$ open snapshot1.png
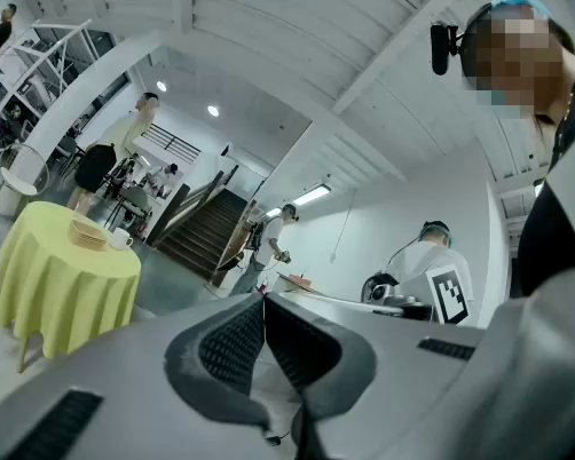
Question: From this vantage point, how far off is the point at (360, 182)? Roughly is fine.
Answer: Close to 272cm.

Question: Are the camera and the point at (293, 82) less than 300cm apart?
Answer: yes

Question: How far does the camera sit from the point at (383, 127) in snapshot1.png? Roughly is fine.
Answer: Its depth is about 164cm.

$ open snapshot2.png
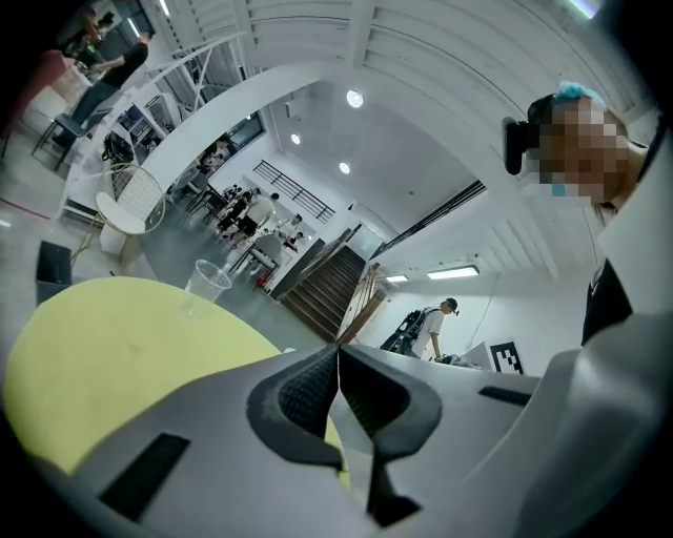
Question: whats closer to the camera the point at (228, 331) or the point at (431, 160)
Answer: I'd say the point at (228, 331).

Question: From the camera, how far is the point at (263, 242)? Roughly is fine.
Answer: 202cm.

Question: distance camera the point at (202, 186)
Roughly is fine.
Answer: Roughly 232cm.

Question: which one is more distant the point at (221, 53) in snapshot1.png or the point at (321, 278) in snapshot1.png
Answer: The point at (321, 278) in snapshot1.png sits farther back.

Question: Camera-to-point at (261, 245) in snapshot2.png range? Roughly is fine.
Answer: Roughly 201cm.

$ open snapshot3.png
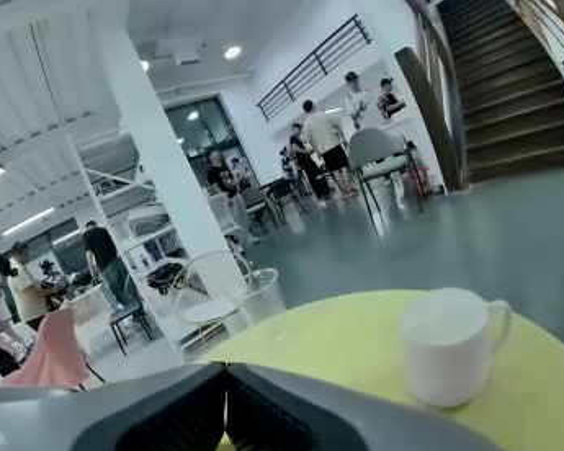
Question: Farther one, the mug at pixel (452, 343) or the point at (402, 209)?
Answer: The point at (402, 209) is more distant.

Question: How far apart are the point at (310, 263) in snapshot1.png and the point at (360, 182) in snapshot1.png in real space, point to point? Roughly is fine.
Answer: Just about 160cm.

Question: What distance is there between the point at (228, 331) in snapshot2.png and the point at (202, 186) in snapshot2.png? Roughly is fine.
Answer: Approximately 347cm.

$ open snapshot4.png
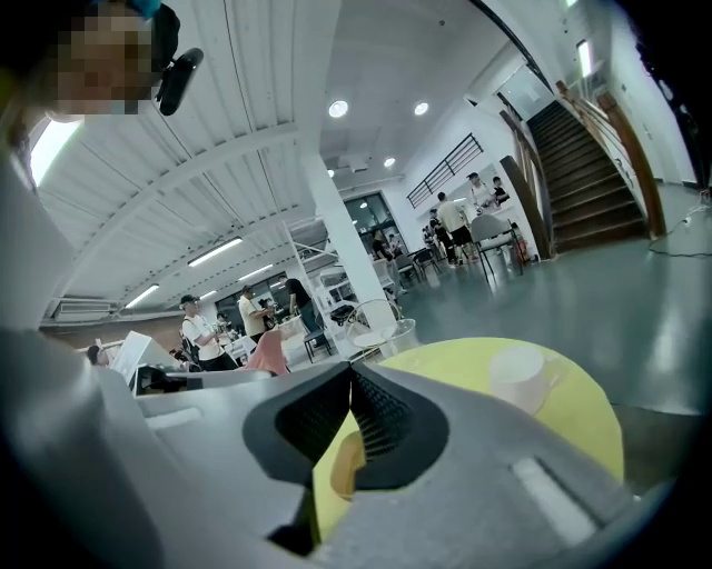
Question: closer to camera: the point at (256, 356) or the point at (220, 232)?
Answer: The point at (256, 356) is closer to the camera.

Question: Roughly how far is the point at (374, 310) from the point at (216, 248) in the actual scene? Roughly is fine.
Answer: 299cm

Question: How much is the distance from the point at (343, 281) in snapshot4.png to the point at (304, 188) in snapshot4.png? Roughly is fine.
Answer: Around 195cm.

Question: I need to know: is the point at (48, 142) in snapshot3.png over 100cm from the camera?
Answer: yes

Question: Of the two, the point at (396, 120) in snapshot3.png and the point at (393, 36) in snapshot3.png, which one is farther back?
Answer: The more distant is the point at (396, 120) in snapshot3.png.

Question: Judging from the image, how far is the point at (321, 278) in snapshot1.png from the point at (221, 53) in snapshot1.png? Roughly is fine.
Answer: Around 320cm, point to point.

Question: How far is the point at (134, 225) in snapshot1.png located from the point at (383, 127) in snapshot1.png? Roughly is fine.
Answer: Straight line: 413cm.

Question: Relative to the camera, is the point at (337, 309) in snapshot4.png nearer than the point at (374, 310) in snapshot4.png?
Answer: no

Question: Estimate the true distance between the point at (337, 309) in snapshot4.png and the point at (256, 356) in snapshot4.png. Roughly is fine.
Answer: Approximately 111cm.

